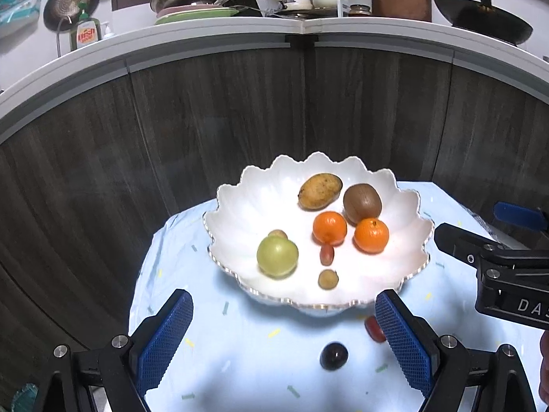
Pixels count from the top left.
Prompt: which of the mango at (320, 191) and the white scalloped bowl at (404, 209) does the camera see from farther away
Response: mango

Prompt: Could you tell me whether the mango at (320, 191) would fit into a gap 0.02 m wide? Return a boolean.
Response: False

Prompt: Guess how far the red grape at (373, 329) is from the lens. I need it in m. Digits only.
Response: 0.222

Prompt: Before the grasp: does the green apple at (277, 256) fit within a 0.03 m grip aperture? Return a boolean.
Response: False

Prompt: Is the green apple at (277, 256) or the dark grape at (333, 356) the nearer one?
Response: dark grape

